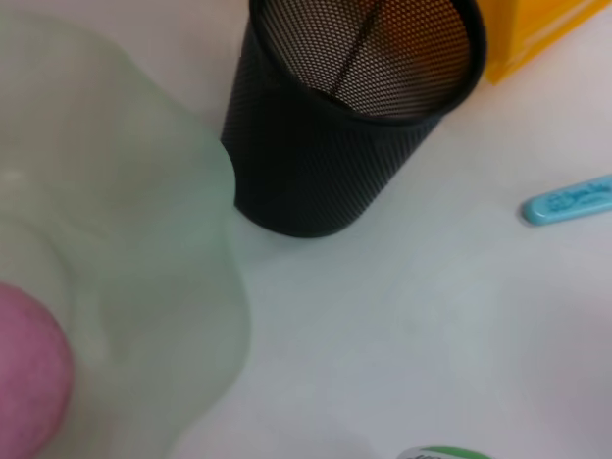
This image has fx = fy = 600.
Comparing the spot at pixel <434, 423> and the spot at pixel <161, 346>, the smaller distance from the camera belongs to the spot at pixel <161, 346>.
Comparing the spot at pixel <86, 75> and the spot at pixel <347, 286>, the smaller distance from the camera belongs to the spot at pixel <86, 75>.
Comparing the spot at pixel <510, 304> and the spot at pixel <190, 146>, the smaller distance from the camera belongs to the spot at pixel <190, 146>.
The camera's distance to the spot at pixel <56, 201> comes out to 256 millimeters.
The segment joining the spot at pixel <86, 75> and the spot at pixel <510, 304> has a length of 218 millimeters.
